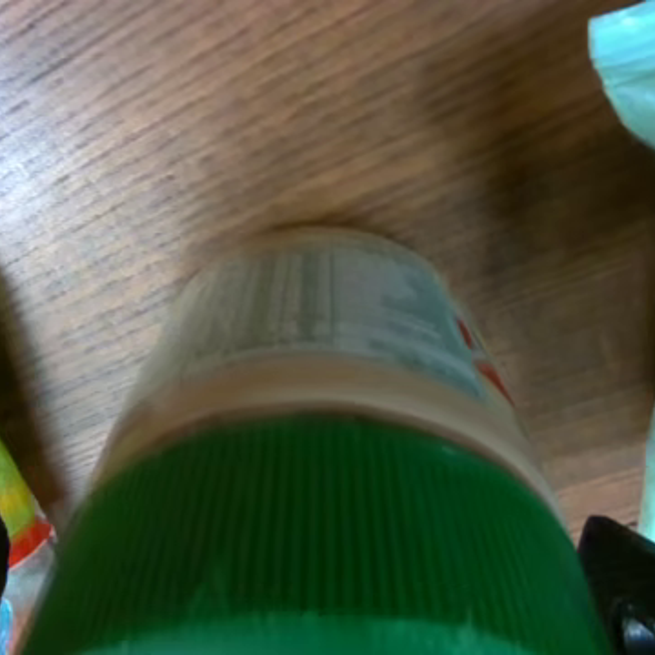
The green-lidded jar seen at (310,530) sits 1.7 in from the gripper's fingertips.
